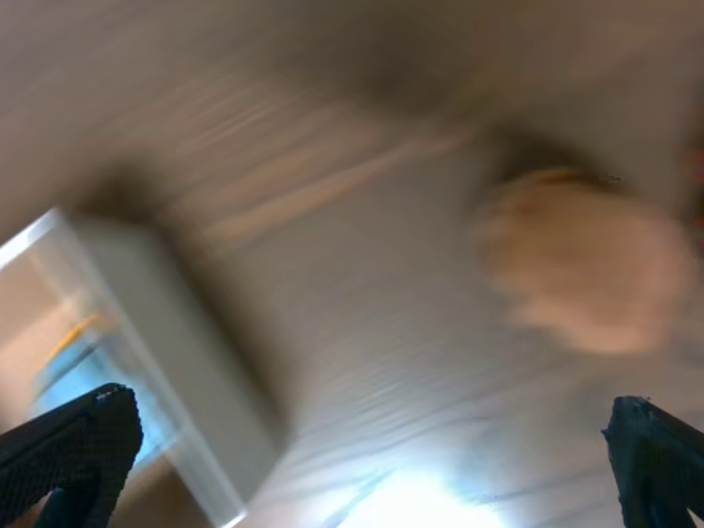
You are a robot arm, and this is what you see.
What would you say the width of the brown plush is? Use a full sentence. Measured across, the brown plush comes to 8.1 cm.
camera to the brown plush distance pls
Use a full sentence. The camera is separated from the brown plush by 25.3 cm.
